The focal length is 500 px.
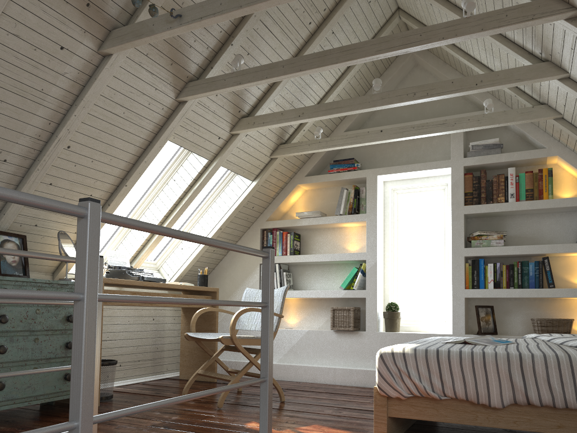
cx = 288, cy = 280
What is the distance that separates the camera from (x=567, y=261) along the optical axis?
3724 mm

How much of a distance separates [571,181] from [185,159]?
9.57 feet

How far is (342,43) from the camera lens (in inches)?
142

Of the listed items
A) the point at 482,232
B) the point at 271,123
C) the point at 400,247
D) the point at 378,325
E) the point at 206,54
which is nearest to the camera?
the point at 206,54

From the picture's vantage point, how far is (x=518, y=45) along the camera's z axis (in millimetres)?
2771

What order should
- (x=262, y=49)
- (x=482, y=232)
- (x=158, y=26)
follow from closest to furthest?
1. (x=158, y=26)
2. (x=262, y=49)
3. (x=482, y=232)

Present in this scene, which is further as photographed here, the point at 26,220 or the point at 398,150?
the point at 398,150

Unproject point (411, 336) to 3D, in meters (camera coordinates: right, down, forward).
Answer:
(0.99, 0.45, 4.00)

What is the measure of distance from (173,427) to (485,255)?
2.62 meters

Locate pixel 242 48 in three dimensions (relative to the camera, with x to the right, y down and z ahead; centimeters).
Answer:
(-28, -142, 304)

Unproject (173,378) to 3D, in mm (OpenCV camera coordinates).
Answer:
(-1019, 867, 4403)

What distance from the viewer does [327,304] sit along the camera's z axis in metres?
4.55

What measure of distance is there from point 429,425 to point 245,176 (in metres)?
2.41

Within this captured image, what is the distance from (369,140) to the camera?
3700mm

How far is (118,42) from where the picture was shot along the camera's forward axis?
2.39m

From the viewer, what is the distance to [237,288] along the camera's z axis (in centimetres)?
475

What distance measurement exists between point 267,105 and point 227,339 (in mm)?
1681

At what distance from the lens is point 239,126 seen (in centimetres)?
350

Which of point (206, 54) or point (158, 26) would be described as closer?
point (158, 26)

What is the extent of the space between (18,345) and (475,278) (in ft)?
10.3

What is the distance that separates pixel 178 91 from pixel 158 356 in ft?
7.71

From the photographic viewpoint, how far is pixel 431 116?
4.25 meters

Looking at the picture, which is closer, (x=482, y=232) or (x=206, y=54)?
(x=206, y=54)
